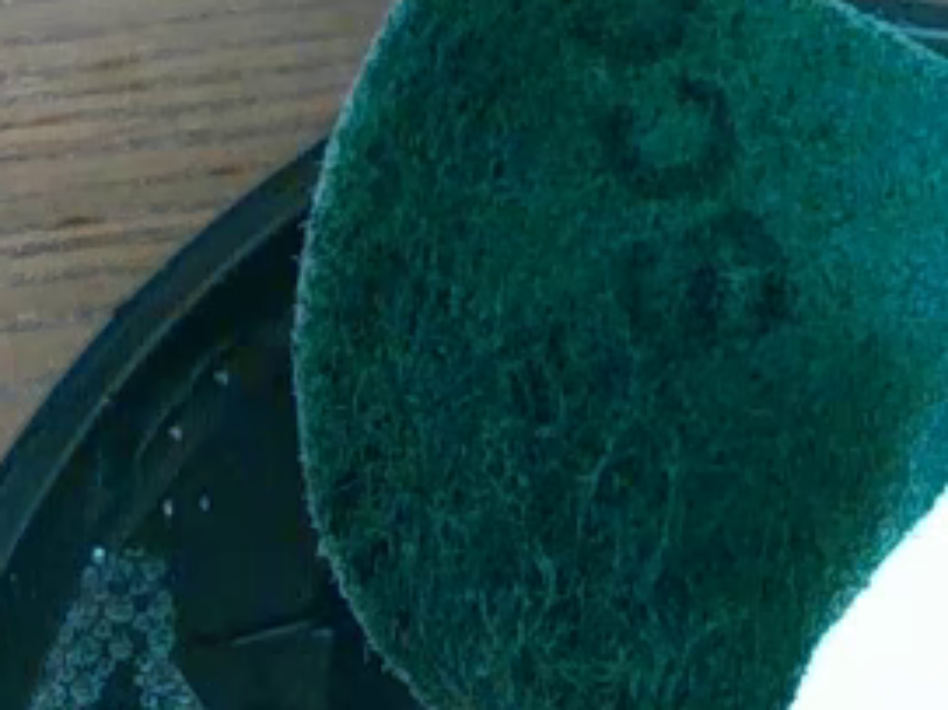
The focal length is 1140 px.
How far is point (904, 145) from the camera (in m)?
0.080
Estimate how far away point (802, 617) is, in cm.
7.4
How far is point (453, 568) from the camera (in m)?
0.075
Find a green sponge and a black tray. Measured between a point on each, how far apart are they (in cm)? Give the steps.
Green sponge: at (708, 253), depth ≈ 7.6 cm
Black tray: at (155, 459), depth ≈ 20.3 cm
Offset across the image ≈ 9.4 cm
Depth offset = 20.3 − 7.6 = 12.7 cm
Straight-line distance = √(offset across the image² + depth offset²) = √(9.4² + 12.7²) = 15.8 cm
